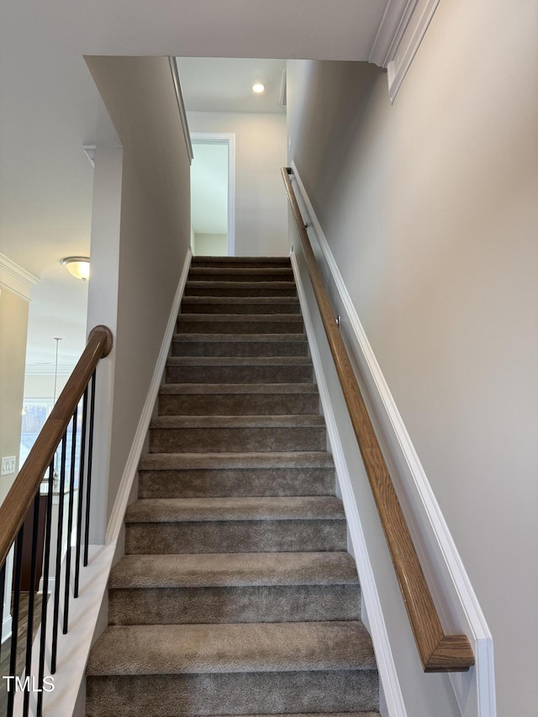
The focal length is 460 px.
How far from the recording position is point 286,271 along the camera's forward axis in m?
4.06

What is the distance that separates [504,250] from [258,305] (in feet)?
9.11

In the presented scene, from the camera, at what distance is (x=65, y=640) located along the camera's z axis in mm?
1443

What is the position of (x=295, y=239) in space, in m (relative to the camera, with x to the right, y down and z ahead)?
(0.24, -1.06, 4.06)

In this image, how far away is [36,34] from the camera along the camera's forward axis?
1328 mm

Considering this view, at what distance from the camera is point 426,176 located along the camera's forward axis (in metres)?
1.16

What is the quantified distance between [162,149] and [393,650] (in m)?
2.80

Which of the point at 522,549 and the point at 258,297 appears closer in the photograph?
the point at 522,549

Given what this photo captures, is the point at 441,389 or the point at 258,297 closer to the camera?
the point at 441,389

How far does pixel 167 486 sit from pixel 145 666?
810 mm

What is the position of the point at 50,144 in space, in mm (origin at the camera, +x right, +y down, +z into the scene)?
(-926, -903, 1926)

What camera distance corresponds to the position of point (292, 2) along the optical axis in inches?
48.3

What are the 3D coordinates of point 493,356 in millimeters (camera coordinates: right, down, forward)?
(426, -3, 862)

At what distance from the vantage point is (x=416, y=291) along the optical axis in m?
1.23

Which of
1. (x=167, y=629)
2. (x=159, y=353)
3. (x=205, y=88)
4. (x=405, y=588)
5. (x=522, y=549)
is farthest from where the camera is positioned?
(x=205, y=88)

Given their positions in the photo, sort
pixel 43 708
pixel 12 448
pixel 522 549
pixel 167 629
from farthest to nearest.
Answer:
pixel 12 448 > pixel 167 629 > pixel 43 708 > pixel 522 549

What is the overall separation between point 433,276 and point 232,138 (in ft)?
16.8

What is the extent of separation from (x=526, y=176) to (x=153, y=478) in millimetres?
1897

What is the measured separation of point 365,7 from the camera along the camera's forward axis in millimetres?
1255

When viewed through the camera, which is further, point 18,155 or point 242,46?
point 18,155

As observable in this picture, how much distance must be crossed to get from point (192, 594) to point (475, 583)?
111 centimetres

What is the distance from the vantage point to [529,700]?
0.75 metres

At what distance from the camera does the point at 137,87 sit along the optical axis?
213cm
